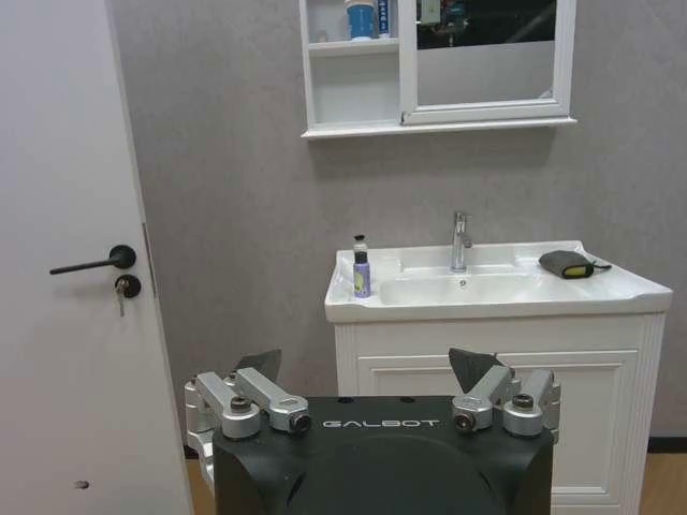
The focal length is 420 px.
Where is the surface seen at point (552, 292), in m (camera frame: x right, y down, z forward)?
(0.578, 0.083, 1.174)

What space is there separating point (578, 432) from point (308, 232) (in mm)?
948

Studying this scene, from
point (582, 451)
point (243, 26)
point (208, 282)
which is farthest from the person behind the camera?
point (208, 282)

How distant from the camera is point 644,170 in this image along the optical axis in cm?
130.0

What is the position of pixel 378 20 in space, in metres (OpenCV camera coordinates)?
(0.095, -0.686, 1.191)

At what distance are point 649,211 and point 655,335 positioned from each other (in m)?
0.556

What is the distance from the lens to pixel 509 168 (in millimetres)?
1315

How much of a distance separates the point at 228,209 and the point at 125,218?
55.2 cm

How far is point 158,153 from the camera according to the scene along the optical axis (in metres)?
1.359

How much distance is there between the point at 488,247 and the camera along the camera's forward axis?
4.466 feet

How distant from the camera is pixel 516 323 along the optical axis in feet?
3.140

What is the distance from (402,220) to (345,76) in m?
0.474

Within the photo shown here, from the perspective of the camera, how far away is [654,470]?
4.741ft

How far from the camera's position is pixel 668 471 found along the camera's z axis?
4.715 ft

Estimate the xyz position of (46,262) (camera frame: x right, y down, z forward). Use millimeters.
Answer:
(-610, -1, 859)

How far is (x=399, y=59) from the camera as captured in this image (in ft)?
3.798

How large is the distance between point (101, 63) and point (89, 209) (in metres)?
0.279

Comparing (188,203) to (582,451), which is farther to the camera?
(188,203)

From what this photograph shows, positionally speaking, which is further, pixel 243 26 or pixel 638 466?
pixel 243 26

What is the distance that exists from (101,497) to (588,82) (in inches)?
67.65

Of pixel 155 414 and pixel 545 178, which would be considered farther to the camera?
pixel 545 178

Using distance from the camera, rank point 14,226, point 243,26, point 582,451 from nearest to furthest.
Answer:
point 14,226 < point 582,451 < point 243,26

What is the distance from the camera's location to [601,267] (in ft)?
3.810
